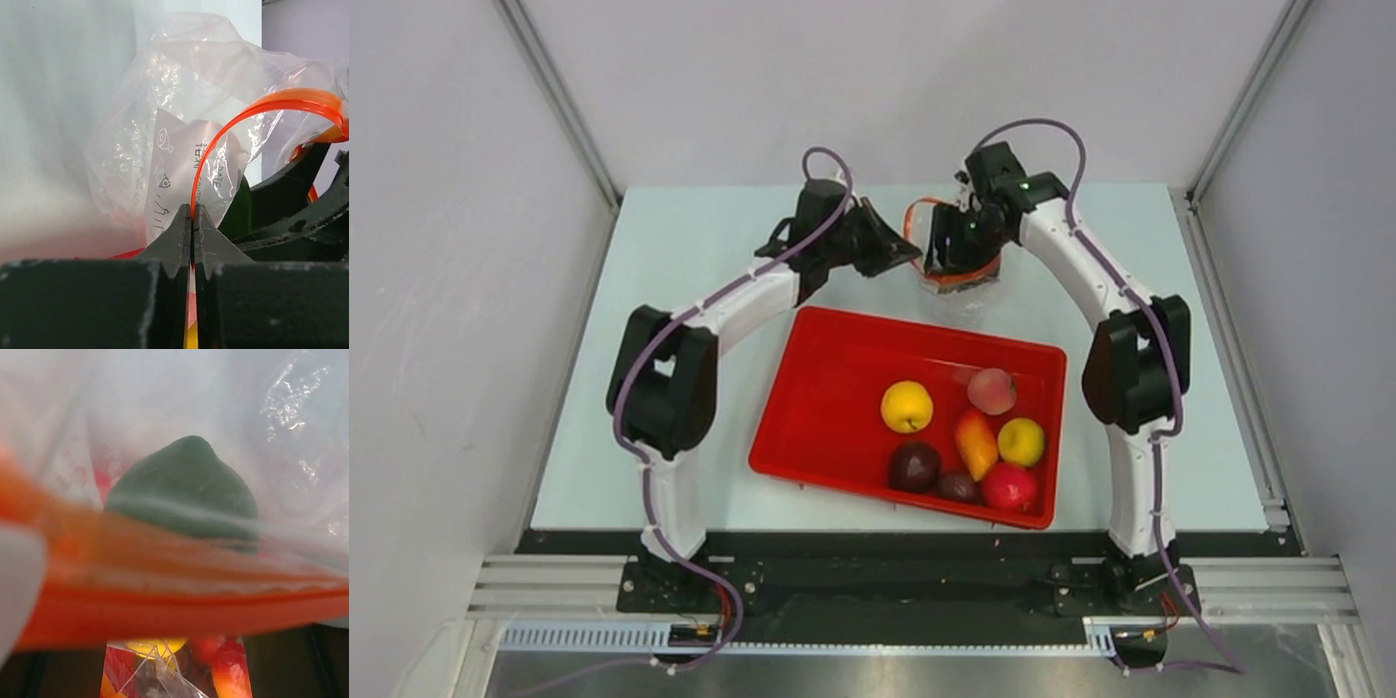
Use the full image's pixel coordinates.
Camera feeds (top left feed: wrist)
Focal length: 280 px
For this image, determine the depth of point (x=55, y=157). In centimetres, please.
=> 25 centimetres
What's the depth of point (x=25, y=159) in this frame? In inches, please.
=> 9 inches
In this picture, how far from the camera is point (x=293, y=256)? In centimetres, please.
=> 16 centimetres
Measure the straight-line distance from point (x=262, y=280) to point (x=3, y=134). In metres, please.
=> 0.24 metres
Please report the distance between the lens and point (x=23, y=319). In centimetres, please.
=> 3 centimetres
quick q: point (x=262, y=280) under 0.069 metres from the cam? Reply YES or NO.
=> YES
